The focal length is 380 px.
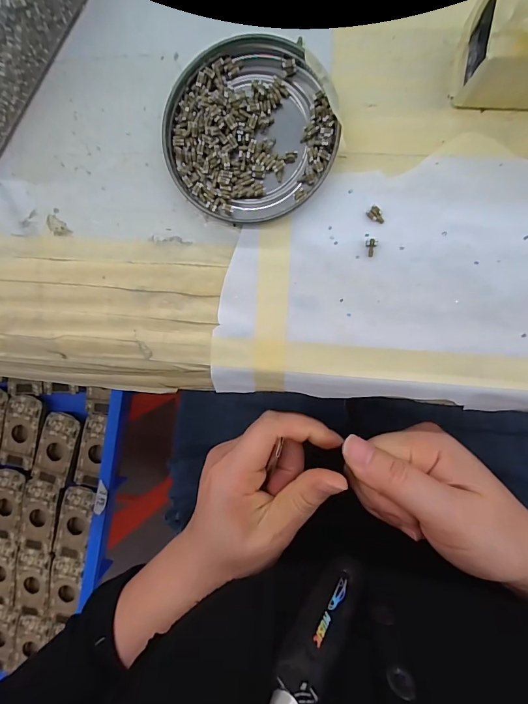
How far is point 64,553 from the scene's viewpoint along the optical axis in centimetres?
51.6

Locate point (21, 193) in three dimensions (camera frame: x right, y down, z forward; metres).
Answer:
(-0.127, -0.083, 0.198)

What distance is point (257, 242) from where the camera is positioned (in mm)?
182

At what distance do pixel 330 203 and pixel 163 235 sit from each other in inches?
3.27

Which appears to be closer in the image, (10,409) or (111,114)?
(111,114)

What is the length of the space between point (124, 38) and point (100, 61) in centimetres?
1.6

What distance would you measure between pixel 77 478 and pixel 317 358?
1.494 feet

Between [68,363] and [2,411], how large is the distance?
1.356 ft

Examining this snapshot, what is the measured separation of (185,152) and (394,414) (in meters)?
0.284

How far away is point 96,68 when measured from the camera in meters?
0.185

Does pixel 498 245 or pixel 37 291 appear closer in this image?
pixel 498 245

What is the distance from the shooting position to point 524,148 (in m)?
0.163

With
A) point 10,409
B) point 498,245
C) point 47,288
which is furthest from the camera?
point 10,409

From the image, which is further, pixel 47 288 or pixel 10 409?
pixel 10 409

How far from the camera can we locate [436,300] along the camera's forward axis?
0.564 ft

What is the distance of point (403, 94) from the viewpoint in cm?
16.9

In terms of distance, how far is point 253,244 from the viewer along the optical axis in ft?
0.596

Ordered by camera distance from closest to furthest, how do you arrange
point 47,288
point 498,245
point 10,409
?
point 498,245
point 47,288
point 10,409

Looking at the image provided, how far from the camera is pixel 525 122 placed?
0.534 ft

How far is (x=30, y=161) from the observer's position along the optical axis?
0.196m

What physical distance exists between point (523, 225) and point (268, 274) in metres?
0.115

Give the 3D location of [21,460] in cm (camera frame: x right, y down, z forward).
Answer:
(-33.2, 14.8, 51.4)

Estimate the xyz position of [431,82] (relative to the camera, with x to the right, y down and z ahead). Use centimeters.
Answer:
(7.4, -12.0, 16.6)
